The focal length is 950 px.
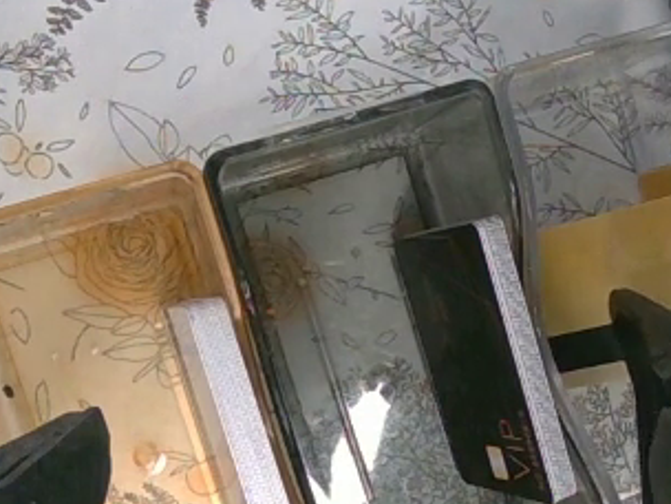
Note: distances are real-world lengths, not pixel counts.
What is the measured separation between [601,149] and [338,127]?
0.123 m

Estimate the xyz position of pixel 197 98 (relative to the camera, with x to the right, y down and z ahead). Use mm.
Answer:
(-43, -48, 310)

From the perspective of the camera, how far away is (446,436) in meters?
0.320

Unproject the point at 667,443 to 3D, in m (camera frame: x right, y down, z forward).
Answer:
(0.050, 0.029, 0.138)

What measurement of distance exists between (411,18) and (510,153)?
85 mm

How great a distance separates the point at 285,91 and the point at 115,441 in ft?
0.409

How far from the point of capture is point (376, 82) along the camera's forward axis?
319 millimetres

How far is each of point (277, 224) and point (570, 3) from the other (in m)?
0.128

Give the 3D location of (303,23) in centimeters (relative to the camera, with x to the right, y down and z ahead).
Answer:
(-1.0, -7.4, 31.6)

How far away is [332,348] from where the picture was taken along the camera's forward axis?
1.031ft

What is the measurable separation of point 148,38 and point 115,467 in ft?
0.446

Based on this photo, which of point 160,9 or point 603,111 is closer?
point 160,9

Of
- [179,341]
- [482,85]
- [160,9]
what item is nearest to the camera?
[482,85]

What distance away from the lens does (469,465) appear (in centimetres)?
30.8

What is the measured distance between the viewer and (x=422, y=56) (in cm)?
32.2

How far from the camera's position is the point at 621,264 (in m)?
0.293

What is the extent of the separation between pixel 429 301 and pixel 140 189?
0.316 ft

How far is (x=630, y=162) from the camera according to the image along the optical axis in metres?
0.332

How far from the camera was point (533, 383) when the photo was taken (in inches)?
10.50

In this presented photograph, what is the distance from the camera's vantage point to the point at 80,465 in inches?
5.30

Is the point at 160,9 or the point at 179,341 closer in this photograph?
the point at 179,341

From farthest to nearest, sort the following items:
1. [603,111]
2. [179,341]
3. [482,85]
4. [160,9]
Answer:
[603,111]
[160,9]
[179,341]
[482,85]

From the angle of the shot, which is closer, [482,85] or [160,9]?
[482,85]
